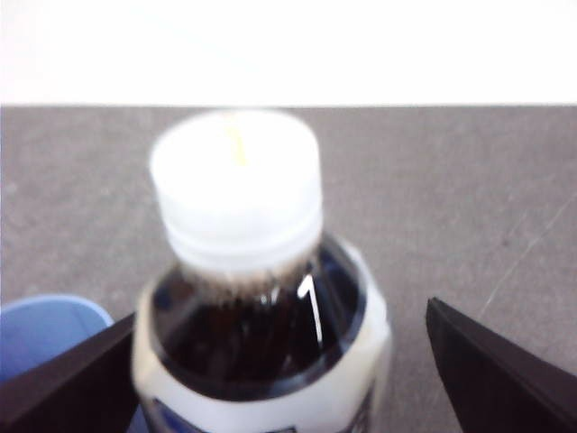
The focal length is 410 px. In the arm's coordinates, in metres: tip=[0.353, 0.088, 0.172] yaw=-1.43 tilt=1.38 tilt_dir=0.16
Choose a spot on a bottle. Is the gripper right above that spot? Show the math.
Bottle: at (263, 334)
Going straight down, the gripper lands at: (298, 312)
Gap right in the image: about -0.003 m
Gap up in the image: about -0.035 m
Image right, in the arm's axes = (cos(yaw), sin(yaw)) = (cos(-1.43), sin(-1.43)) = (0.140, -0.990)
Image up, in the arm's axes = (-sin(yaw), cos(yaw)) = (0.990, 0.140)
Move = gap right * image right + gap up * image up = -0.003 * (0.140, -0.990) + (-0.035) * (0.990, 0.140) = (-0.035, -0.002) m
Goal = tip + move = (0.353, 0.088) + (-0.035, -0.002) = (0.318, 0.086) m
Length of the move = sqrt((-0.035)^2 + (-0.002)^2) = 0.035 m
Lined up (within 0.02 m)? 0.035 >= 0.02, so no
